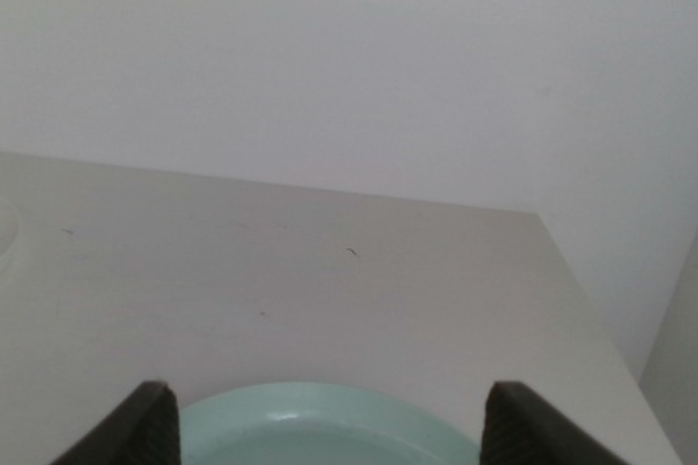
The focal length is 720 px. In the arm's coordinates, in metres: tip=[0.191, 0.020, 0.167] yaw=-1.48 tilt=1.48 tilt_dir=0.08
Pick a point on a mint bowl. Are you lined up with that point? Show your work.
Mint bowl: at (322, 459)
Going straight down, the gripper lands: below the picture
Gap right in the picture ≈ 0.020 m
Gap up in the picture ≈ 0.170 m
Picture right, in the arm's axes = (cos(yaw), sin(yaw)) = (cos(-1.48), sin(-1.48)) = (0.091, -0.996)
Picture up, in the arm's axes = (-sin(yaw), cos(yaw)) = (0.996, 0.091)
Move = gap right * picture right + gap up * picture up = 0.020 * (0.091, -0.996) + 0.170 * (0.996, 0.091) = (0.171, -0.004) m
Target = tip + move = (0.191, 0.020) + (0.171, -0.004) = (0.362, 0.016) m
Distance to move = sqrt(0.171^2 + (-0.004)^2) = 0.171 m
Lined up (within 0.02 m)? 0.171 >= 0.02, so no
